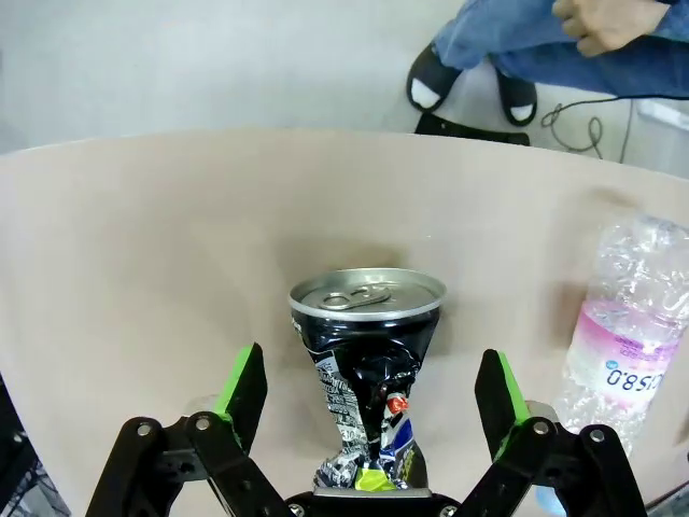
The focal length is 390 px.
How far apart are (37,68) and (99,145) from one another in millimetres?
1007

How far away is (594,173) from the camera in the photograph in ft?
0.49

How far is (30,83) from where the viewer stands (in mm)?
702

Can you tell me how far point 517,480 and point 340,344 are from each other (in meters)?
0.06

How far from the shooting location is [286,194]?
0.478 ft

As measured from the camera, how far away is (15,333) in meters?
0.15

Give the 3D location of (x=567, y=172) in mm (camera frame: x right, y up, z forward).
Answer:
(99, 40, 150)

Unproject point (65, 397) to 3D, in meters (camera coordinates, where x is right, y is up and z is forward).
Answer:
(-0.155, -0.074, 0.168)

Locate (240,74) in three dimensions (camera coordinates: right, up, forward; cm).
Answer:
(-22.4, 40.7, 75.3)

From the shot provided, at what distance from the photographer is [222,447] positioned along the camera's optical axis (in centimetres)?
8.8

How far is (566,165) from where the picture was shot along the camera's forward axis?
0.15 meters

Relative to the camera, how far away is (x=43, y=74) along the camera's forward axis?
699 millimetres

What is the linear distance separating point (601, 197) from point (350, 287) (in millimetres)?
127

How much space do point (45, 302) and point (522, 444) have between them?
0.673 ft

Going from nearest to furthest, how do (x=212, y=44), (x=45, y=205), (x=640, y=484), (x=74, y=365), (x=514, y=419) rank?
(x=514, y=419) → (x=45, y=205) → (x=74, y=365) → (x=640, y=484) → (x=212, y=44)

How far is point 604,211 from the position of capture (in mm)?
156

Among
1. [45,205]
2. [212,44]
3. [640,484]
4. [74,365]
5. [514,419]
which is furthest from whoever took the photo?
[212,44]

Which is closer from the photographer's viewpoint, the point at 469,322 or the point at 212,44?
the point at 469,322

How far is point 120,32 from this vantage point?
2.280 feet

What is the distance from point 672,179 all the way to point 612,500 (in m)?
0.18

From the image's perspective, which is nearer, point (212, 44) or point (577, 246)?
point (577, 246)

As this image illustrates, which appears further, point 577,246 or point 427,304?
point 577,246

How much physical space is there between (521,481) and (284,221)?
119 millimetres
